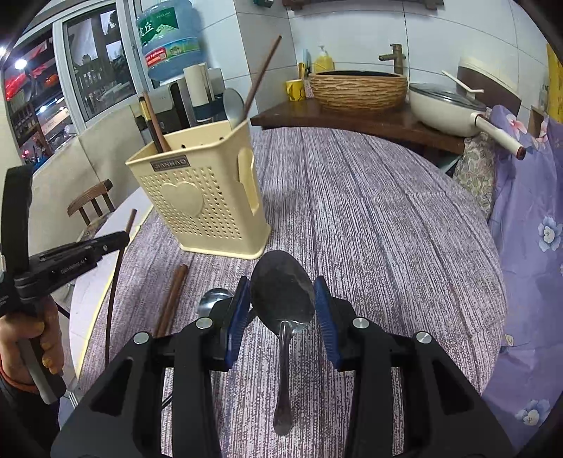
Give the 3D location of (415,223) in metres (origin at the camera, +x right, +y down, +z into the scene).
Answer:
(0.187, -0.005, 0.263)

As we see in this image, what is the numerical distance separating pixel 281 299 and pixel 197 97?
0.822 metres

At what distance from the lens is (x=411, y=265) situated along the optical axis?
8.64 inches

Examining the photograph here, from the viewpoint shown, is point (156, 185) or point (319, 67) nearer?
point (156, 185)

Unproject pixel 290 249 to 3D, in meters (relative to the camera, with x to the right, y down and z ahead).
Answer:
(0.010, 0.028, 0.272)

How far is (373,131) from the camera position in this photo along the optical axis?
22.86 inches

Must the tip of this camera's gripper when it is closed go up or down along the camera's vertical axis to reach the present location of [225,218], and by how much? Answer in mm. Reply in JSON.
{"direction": "up", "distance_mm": 46}

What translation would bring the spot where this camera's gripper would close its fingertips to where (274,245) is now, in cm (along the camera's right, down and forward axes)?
(-1.0, -1.3, 15.1)

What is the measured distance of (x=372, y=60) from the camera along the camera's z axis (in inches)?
28.77

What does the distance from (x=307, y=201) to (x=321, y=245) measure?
9.1 centimetres

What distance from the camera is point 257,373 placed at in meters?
0.167

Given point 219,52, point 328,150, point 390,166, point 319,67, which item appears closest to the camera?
point 390,166

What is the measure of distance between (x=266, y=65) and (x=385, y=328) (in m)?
0.286

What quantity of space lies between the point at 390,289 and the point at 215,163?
0.214 meters

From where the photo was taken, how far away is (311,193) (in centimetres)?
34.8

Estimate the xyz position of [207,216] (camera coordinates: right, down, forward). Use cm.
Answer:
(-8.3, -1.2, 23.2)

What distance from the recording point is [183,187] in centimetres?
20.2

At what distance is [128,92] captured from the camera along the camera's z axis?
28.46 inches

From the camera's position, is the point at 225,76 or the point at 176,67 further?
the point at 225,76

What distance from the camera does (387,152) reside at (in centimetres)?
42.1

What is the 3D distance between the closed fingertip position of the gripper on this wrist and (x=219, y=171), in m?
0.114

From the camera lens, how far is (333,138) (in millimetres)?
500

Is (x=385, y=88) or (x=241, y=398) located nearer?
(x=241, y=398)

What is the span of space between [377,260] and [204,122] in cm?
80.8

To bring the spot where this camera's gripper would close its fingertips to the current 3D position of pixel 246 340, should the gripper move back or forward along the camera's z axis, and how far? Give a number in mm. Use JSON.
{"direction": "forward", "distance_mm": 65}

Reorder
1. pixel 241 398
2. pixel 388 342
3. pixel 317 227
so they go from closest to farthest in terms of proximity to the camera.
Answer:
pixel 388 342, pixel 241 398, pixel 317 227

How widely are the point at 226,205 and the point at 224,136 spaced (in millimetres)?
83
